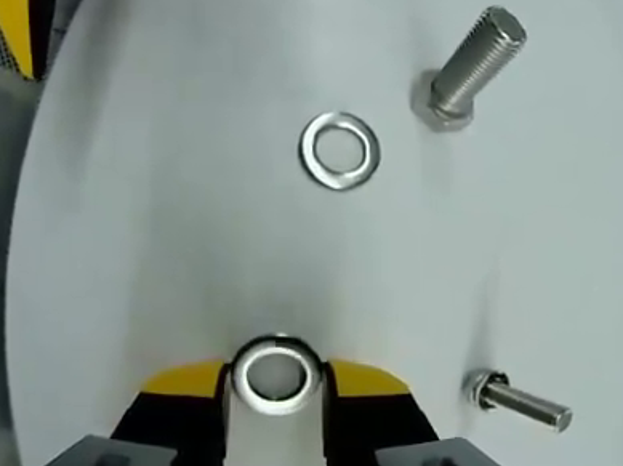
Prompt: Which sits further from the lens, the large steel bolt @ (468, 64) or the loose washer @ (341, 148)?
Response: The loose washer, it's more distant.

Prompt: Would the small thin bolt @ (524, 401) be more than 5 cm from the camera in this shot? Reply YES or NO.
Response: YES

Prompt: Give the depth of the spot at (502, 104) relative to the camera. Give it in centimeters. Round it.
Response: Around 16 cm.

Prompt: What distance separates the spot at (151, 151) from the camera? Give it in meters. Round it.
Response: About 0.14 m from the camera.

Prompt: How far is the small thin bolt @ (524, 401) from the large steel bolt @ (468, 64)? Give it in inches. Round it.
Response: Just about 5 in.

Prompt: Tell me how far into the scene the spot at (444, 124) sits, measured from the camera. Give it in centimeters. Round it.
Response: I'd estimate 15 cm.

